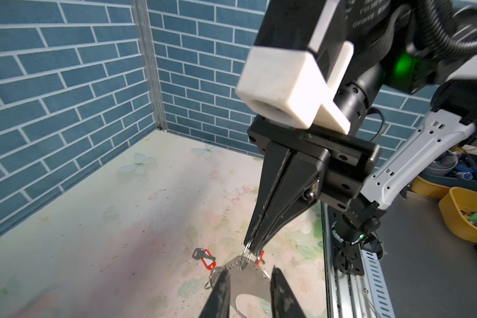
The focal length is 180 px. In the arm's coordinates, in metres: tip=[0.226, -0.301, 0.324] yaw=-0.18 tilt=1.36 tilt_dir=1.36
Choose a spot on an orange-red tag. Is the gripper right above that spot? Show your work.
Orange-red tag: pixel (209, 262)
Spot straight below the gripper: below the picture
Error right in the picture ≈ -0.045 m
Error up in the picture ≈ 0.158 m
Picture right, in the arm's axes = (cos(yaw), sin(yaw)) = (cos(-0.18), sin(-0.18)) = (0.984, -0.179)
Picture up, in the arm's axes = (-sin(yaw), cos(yaw)) = (0.179, 0.984)
Move = error right * picture right + error up * picture up = -0.045 * (0.984, -0.179) + 0.158 * (0.179, 0.984) = (-0.016, 0.164) m
New position = tip + move = (0.226, -0.301) + (-0.016, 0.164) = (0.210, -0.137) m
Distance to move = sqrt((-0.016)^2 + 0.164^2) = 0.165 m
Lined up (within 0.02 m)? 0.165 >= 0.02, so no
